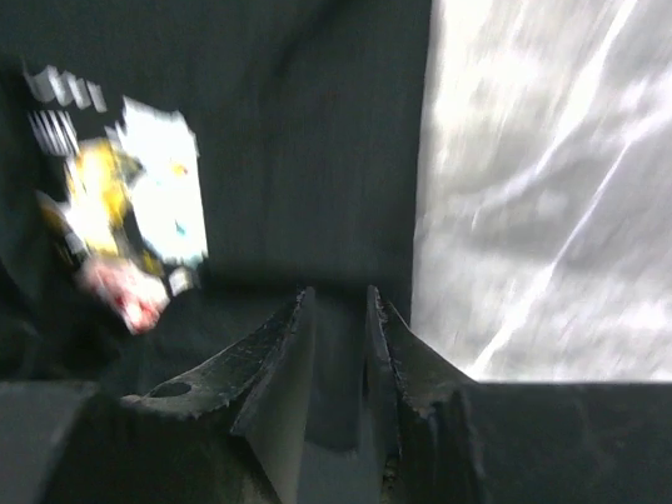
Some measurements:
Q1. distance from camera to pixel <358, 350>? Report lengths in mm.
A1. It's 201 mm away.

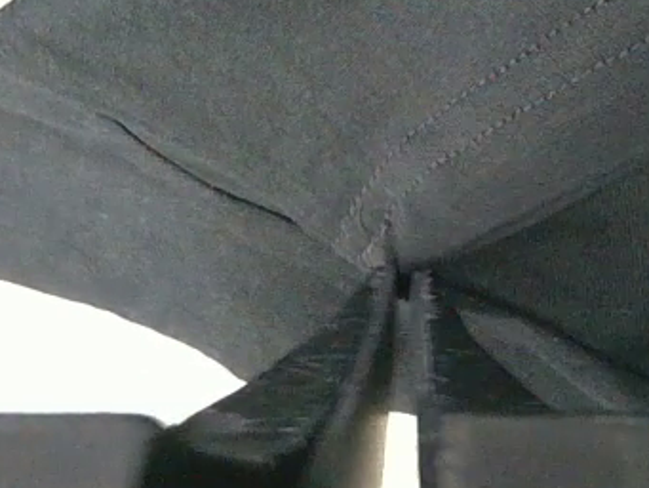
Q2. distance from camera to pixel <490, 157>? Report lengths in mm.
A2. It's 123 mm away.

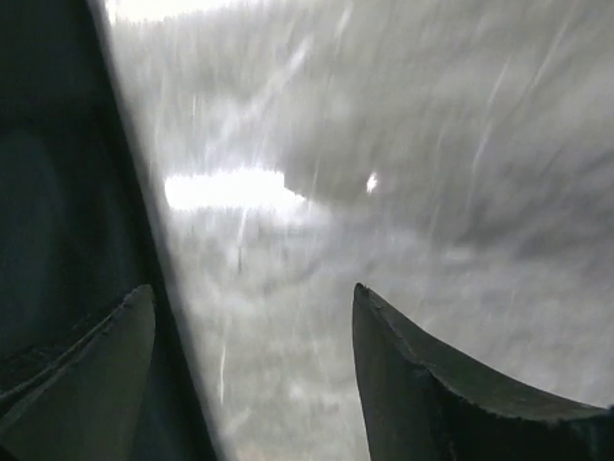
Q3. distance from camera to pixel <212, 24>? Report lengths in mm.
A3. It's 169 mm away.

